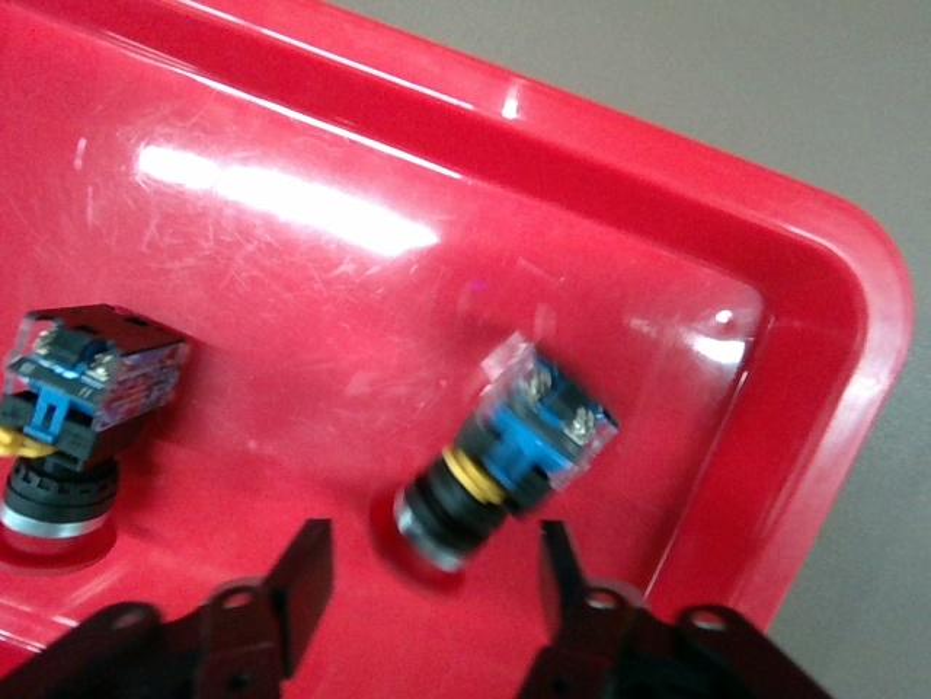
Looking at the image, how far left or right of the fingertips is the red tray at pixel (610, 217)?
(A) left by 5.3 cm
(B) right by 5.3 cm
B
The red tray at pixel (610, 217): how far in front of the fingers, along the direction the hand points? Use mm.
15 mm
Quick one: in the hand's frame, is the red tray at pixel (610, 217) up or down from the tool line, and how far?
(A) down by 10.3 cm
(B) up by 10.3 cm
B
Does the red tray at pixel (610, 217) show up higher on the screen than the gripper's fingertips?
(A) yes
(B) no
A
